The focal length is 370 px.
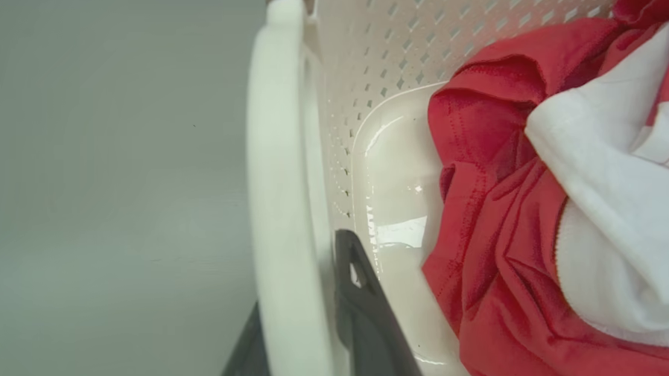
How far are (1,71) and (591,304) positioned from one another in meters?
0.497

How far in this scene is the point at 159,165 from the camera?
1.102 ft

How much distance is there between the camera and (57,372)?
0.955 ft

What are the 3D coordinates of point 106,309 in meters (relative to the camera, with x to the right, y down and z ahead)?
(-0.206, 0.109, 0.306)

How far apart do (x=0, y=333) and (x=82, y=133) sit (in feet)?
0.668

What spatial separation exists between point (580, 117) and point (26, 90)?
0.445 metres

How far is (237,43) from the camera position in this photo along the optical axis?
37.0 centimetres

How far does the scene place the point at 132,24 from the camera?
1.196ft

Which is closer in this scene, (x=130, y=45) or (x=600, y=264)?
(x=600, y=264)

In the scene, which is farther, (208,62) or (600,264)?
(208,62)

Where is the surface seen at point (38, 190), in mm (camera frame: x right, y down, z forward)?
(-283, 2, 329)

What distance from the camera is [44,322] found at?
0.993ft

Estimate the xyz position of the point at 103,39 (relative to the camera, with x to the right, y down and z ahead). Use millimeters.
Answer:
(-227, -146, 358)

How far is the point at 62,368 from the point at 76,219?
137mm

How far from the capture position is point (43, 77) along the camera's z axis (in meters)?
0.345

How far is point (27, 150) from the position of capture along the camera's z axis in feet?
1.096

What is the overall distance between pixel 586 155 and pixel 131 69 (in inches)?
15.01

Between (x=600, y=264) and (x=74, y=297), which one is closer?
(x=600, y=264)

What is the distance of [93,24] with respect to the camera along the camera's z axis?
35.8 centimetres

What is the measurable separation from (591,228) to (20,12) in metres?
0.495

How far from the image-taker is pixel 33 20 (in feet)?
1.145
